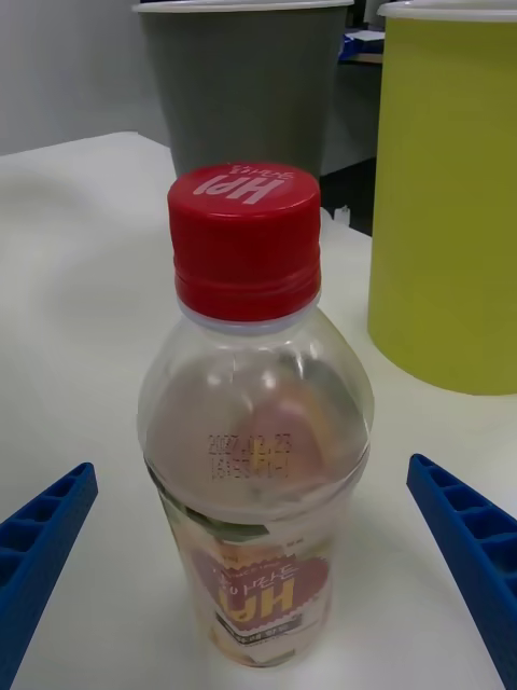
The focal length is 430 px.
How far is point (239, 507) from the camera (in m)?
0.104
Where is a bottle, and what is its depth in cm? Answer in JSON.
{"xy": [254, 432], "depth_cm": 9.7}
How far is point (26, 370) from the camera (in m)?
0.359
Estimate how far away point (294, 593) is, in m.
0.147
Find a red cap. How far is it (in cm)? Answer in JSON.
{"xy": [246, 238], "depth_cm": 7.6}
